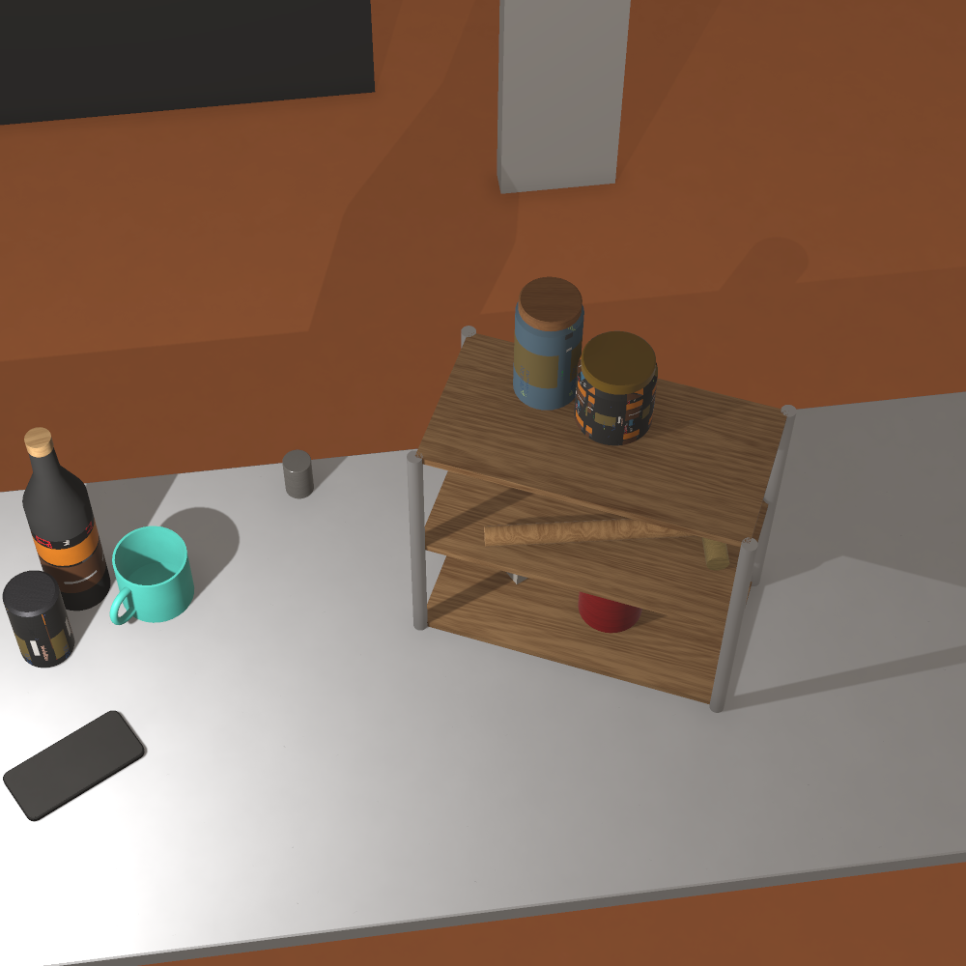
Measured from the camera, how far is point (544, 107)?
3.90m

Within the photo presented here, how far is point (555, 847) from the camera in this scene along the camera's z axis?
2233mm

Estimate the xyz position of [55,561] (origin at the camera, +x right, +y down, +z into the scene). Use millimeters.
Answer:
(-512, 94, 2335)

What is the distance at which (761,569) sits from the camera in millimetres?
2424

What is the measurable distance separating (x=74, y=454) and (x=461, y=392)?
1654mm

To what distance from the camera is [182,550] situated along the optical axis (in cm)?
240.7

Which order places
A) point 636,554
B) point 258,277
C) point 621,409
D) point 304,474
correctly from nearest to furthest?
point 621,409 < point 636,554 < point 304,474 < point 258,277

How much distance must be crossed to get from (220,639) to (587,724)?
1.519 feet

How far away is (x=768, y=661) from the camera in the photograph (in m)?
2.38

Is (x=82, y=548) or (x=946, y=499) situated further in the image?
(x=946, y=499)

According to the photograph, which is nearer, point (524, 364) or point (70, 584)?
point (524, 364)

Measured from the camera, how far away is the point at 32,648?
2332 millimetres

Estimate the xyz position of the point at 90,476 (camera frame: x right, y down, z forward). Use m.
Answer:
(-0.732, -0.012, 3.638)

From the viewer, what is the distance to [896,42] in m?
4.38

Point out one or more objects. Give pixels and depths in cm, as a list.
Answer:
- jar [548, 343]: 207.9 cm
- phone [73, 765]: 228.3 cm

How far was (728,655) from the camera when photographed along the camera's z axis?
223.5cm

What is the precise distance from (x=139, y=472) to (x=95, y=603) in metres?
1.25

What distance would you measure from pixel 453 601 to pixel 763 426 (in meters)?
0.48
